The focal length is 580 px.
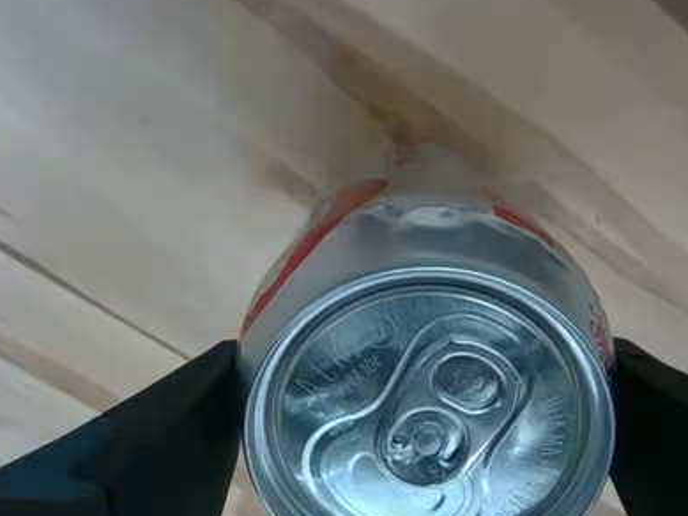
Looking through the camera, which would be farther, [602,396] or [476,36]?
[476,36]

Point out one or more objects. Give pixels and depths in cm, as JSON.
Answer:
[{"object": "silver can", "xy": [427, 423], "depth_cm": 8.3}]

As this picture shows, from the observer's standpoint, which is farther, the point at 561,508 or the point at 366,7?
the point at 366,7

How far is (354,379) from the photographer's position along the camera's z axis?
0.083 m

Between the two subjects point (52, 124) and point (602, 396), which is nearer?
point (602, 396)

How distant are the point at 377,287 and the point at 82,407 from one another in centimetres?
20.2

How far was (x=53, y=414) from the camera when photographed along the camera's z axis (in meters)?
0.240

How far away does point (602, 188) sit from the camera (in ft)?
0.626

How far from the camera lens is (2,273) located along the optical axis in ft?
0.718

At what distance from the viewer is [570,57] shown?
6.98 inches

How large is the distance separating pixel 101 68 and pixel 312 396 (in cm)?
15.2

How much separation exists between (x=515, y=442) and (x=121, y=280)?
6.78 inches

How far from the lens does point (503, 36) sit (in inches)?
6.96

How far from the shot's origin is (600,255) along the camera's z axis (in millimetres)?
199

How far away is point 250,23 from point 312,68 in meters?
0.023

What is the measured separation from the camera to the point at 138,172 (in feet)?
0.659

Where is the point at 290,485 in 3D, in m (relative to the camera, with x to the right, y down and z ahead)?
(-0.008, 0.035, 0.087)

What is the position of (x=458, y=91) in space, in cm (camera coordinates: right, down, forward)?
(3.7, -5.3, 18.4)
